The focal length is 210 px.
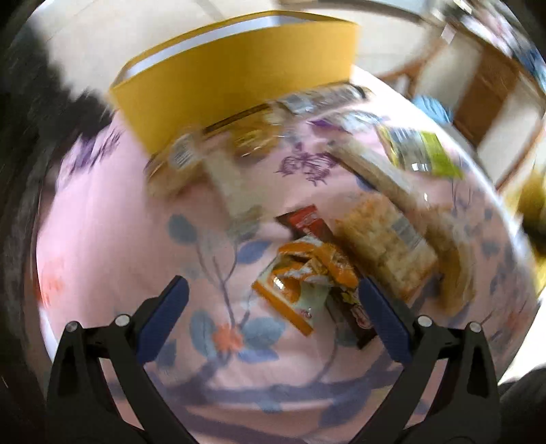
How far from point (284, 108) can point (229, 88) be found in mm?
67

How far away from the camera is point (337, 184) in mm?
193

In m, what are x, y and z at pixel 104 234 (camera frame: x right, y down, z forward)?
(-0.207, 0.020, 0.198)

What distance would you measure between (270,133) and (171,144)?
0.328ft

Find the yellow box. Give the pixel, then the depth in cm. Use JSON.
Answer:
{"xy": [239, 79], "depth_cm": 19.5}

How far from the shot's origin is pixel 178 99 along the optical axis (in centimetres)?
18.0

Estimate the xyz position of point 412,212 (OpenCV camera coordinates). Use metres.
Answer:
(0.116, -0.005, 0.146)

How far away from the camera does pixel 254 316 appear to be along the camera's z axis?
0.146 meters

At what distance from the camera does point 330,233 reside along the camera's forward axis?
0.158m

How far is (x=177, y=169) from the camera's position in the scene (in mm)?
165

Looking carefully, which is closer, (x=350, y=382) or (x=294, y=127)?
(x=350, y=382)

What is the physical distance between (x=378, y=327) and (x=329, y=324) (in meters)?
0.065

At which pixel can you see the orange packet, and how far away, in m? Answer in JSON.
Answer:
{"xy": [300, 277], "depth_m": 0.126}

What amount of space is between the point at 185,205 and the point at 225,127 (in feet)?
0.340

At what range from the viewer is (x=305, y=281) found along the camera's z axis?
0.129 m

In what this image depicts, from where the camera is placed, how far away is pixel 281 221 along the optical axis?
0.573 ft

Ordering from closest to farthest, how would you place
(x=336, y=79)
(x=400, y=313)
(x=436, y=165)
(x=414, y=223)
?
(x=400, y=313) → (x=414, y=223) → (x=436, y=165) → (x=336, y=79)

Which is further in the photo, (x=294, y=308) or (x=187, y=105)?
(x=187, y=105)

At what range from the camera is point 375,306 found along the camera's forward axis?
3.31 inches
